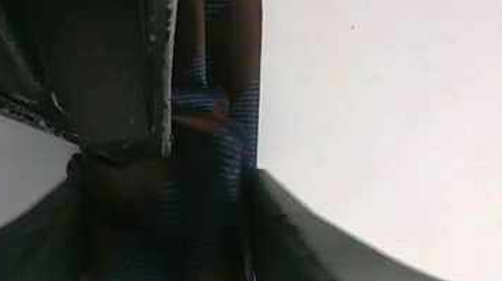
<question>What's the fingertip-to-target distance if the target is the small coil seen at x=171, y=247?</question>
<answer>23 mm</answer>
